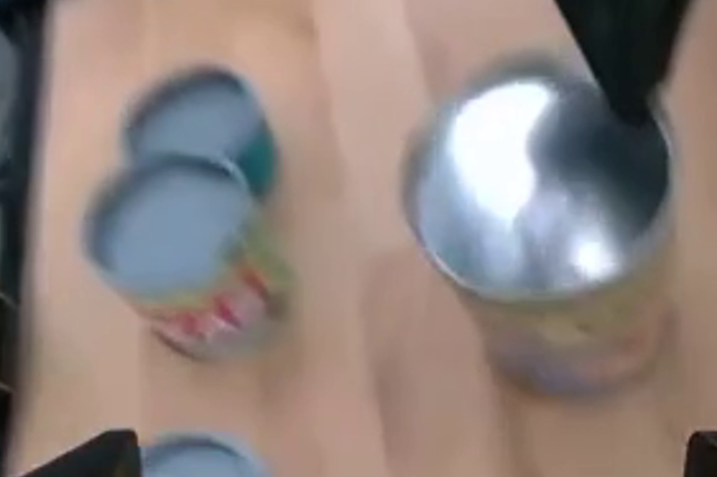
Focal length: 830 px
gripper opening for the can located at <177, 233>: 5.6 centimetres
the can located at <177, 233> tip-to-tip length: 8.0 centimetres
